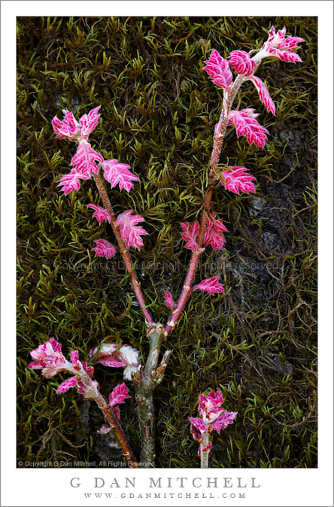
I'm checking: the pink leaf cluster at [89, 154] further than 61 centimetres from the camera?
no
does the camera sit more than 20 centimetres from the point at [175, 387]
yes
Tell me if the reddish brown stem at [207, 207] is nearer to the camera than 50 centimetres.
yes
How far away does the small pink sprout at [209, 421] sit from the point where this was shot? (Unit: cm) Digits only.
36.5
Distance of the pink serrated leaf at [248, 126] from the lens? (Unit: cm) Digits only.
35.4
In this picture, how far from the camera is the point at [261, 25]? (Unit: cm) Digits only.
38.3
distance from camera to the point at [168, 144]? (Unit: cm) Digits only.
38.5
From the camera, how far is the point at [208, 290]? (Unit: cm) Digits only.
37.7
